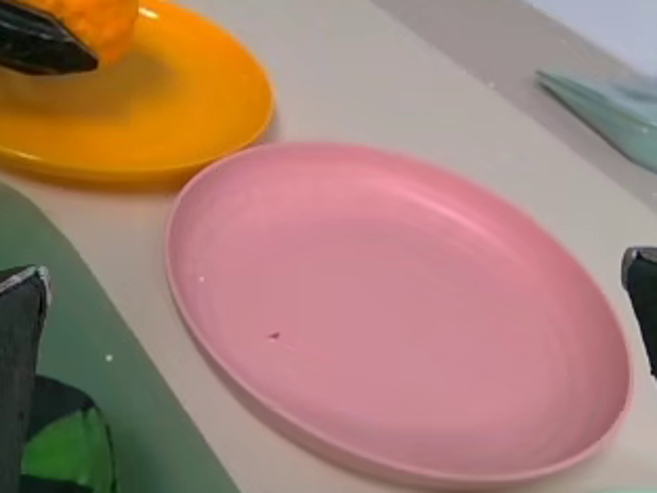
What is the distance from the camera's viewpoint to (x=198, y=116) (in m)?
0.424

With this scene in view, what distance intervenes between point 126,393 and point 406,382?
0.106 m

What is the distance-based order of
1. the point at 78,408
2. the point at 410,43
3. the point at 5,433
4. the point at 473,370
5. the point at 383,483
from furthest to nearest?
the point at 410,43
the point at 473,370
the point at 383,483
the point at 78,408
the point at 5,433

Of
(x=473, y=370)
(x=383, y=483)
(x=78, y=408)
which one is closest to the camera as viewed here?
(x=78, y=408)

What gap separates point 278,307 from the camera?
1.099 ft

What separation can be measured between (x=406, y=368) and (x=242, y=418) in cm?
7.3

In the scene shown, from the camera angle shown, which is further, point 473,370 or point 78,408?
point 473,370

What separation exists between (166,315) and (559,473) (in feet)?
0.508

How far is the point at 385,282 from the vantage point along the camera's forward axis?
0.368 meters

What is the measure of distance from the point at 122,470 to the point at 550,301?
20.5 centimetres

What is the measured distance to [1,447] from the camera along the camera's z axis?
8.2cm

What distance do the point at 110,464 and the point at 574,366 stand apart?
206 mm

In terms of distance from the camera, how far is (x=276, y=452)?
281mm

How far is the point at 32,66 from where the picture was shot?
350mm

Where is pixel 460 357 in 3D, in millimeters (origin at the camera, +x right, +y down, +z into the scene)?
(53, 45, 340)

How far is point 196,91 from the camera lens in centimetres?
44.3

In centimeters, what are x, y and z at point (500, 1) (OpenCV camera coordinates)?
(14.9, -21.4, 73.9)

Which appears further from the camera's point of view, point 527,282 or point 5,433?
point 527,282

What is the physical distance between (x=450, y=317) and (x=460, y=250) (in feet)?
0.166

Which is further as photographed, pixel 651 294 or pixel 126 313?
pixel 126 313

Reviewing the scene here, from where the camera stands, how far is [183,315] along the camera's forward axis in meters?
0.298

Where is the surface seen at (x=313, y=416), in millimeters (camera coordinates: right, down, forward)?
(-5, 60, 293)

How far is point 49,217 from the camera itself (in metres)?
0.337
